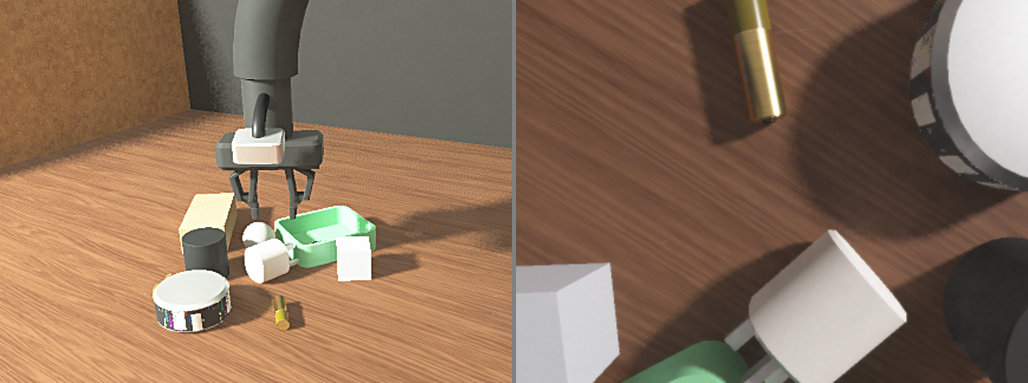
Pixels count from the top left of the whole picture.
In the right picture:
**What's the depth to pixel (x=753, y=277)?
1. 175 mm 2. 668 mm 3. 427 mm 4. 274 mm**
1.

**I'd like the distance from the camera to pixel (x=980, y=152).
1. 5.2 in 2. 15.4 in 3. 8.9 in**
1.

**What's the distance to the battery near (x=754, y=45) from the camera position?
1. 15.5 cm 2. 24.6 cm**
1.

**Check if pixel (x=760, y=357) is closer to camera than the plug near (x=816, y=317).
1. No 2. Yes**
1.

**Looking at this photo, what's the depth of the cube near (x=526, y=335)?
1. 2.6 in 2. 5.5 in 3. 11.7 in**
2.

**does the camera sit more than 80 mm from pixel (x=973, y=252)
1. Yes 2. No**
1.

